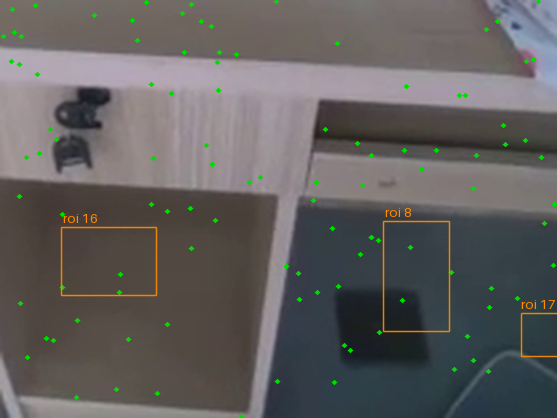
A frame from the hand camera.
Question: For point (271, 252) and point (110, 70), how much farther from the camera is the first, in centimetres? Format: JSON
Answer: {"answer_cm": 21.5}

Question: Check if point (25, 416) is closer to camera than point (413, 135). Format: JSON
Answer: {"answer": false}

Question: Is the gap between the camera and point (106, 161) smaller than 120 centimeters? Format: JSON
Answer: {"answer": true}

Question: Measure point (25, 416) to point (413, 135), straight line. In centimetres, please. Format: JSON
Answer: {"answer_cm": 59.8}

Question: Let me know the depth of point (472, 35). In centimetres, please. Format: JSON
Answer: {"answer_cm": 54.6}

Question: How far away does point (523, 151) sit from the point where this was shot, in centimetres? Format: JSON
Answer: {"answer_cm": 62.6}

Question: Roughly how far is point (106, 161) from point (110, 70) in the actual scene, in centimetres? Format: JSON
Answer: {"answer_cm": 10.1}

